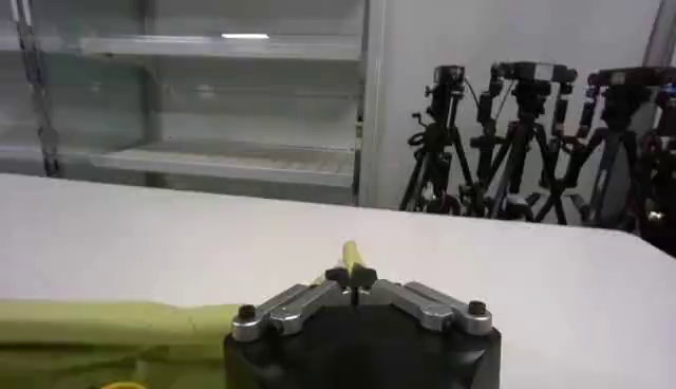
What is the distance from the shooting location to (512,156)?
112.0cm

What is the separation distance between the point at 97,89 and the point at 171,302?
1220 millimetres

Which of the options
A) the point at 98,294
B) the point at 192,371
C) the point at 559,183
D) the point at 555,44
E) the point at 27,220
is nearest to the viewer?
the point at 192,371

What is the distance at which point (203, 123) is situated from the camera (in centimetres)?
146.9

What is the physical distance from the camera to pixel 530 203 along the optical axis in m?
1.21

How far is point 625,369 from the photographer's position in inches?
10.39

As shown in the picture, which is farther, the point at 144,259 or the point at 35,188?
the point at 35,188

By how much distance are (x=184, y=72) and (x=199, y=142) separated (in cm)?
28.6

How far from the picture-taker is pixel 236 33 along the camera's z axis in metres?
1.39

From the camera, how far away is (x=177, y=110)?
1.47 metres

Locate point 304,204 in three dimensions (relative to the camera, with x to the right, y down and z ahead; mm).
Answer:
(-64, 6, 599)

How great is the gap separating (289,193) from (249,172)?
1.161 feet

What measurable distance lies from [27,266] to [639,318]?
62.0cm

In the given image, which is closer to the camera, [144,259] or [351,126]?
[144,259]

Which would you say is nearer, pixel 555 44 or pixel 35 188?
pixel 35 188

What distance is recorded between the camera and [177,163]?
1.11m

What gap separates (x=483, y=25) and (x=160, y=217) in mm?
1438

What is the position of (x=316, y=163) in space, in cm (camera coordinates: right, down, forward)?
(-8.8, -13.0, 120.1)

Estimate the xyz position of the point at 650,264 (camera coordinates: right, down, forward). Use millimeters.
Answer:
(388, 80, 436)

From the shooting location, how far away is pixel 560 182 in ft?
4.00

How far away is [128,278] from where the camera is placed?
357 millimetres

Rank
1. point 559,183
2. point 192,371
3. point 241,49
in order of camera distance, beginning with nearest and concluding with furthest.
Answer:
point 192,371 < point 241,49 < point 559,183

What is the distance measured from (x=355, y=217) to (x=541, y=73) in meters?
0.88
